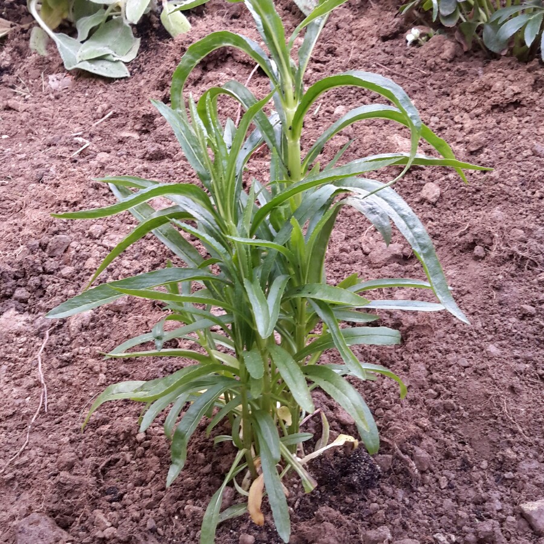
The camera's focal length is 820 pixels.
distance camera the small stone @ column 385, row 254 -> 26.5 inches
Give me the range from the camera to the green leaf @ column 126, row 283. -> 18.3 inches
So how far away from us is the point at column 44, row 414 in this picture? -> 23.3 inches
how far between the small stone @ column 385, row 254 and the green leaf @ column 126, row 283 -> 10.7 inches
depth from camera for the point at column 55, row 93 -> 34.9 inches
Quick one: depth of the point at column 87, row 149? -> 31.6 inches
